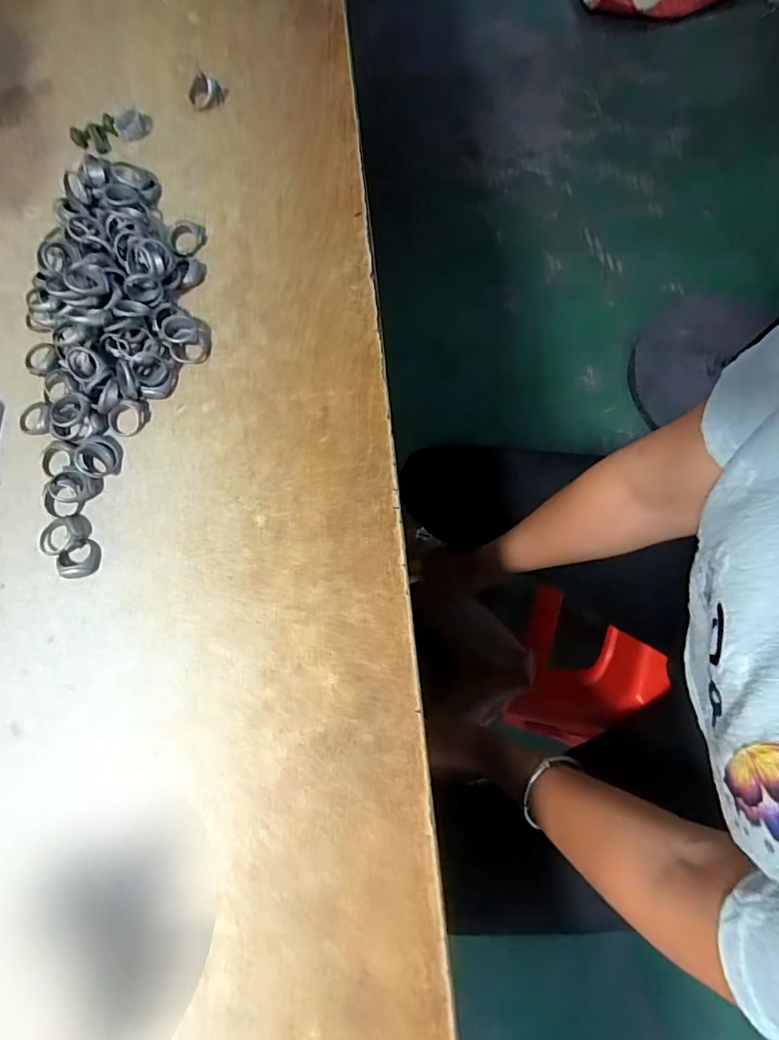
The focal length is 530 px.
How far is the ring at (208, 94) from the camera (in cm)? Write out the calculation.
Opposite edges: (190, 85), (223, 103)
Actual size ≈ 2.9 cm
Size in pixels = √((223 − 190)² + (103 − 85)²) = 38 px
Depth = focal length × actual size ÷ size in pixels = 530 × 2.9 ÷ 38 = 40.4 cm
